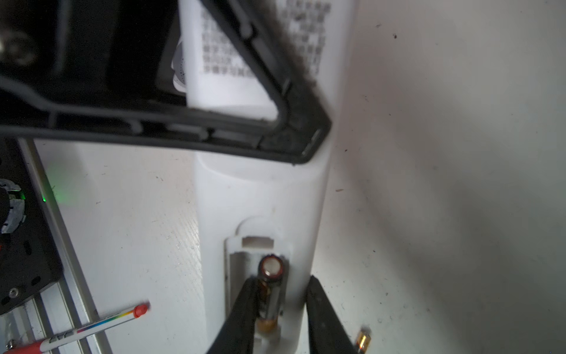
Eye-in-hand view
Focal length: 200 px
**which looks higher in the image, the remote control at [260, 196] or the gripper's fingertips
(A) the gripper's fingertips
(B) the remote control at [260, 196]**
(B) the remote control at [260, 196]

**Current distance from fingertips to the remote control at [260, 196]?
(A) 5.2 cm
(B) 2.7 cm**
(A) 5.2 cm

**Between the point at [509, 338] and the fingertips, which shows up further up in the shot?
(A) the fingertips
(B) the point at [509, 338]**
(A) the fingertips

